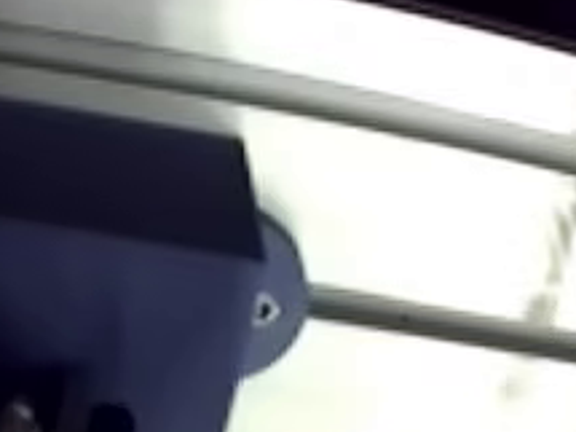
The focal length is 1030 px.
The depth at pixel (448,425) is 27.1 centimeters.
Going straight from pixel (403,414) to the block located at (41,296) covers 12.7 centimeters.
The distance from the camera to pixel (539,159) exceeds that to the block located at (41,296) by 7.8 centimeters.
The camera is separated from pixel (127,181) by 19.5 centimeters.
